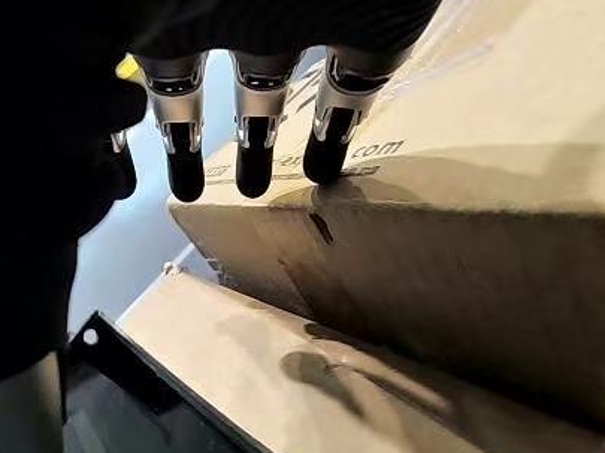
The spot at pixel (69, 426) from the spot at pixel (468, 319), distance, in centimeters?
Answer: 15.1 cm
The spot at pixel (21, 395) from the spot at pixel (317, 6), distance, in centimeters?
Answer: 7.4 cm
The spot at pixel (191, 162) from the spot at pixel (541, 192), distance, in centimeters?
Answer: 9.5 cm
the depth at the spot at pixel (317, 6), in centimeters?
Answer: 8.0 cm
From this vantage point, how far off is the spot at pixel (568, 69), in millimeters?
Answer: 126 mm
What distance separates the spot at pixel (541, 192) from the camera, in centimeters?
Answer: 9.5 cm
